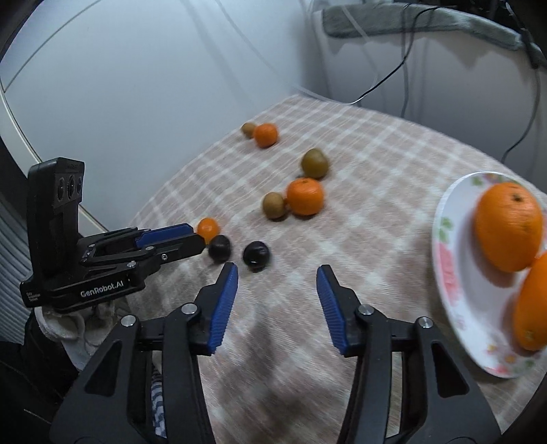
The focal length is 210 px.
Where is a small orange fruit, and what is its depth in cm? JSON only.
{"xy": [304, 191], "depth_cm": 18.8}
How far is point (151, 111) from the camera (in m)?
0.273
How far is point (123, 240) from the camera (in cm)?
16.4
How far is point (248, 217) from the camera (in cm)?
22.3
